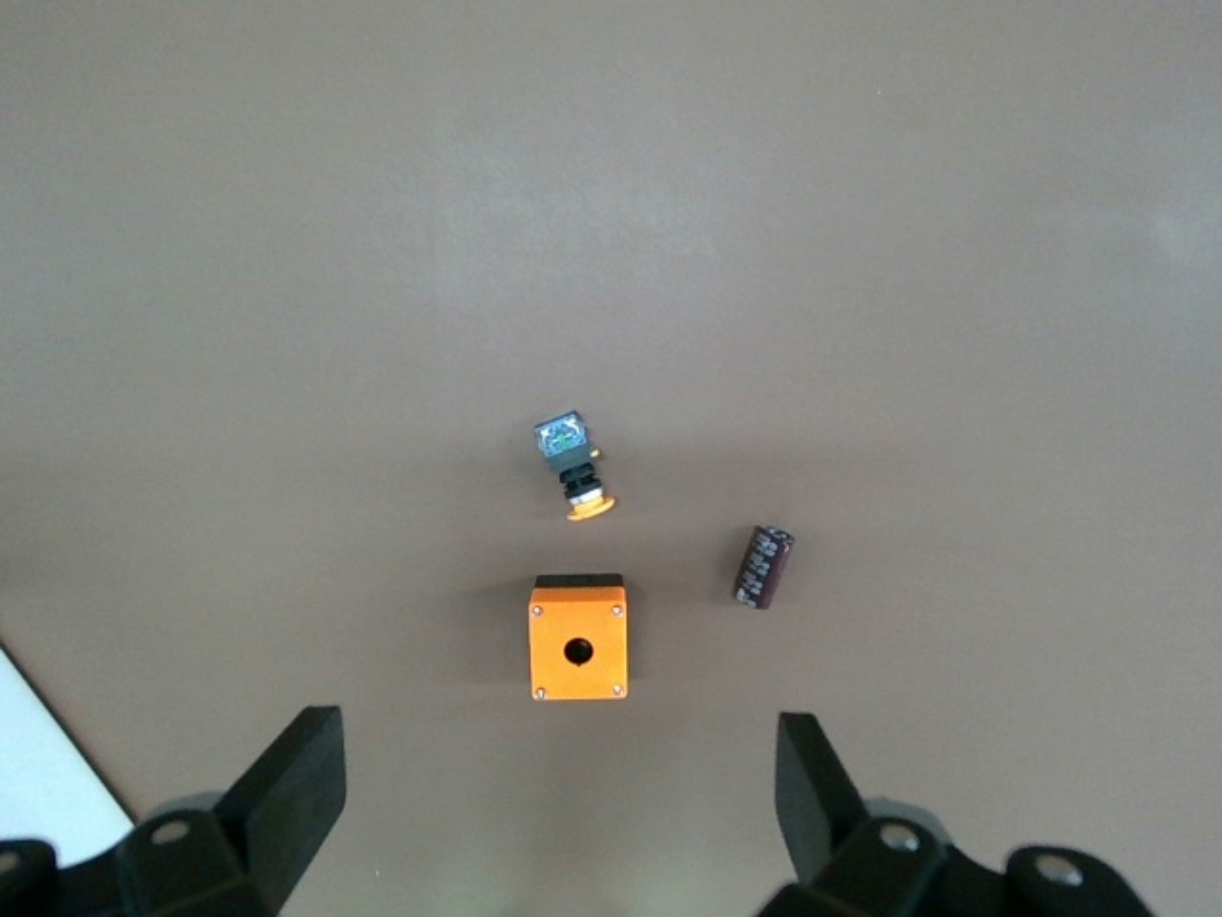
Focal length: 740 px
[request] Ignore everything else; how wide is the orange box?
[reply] Maybe 7.2 cm.
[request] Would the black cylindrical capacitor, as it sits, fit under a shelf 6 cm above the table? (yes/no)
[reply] yes
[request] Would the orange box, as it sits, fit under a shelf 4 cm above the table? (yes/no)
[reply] no
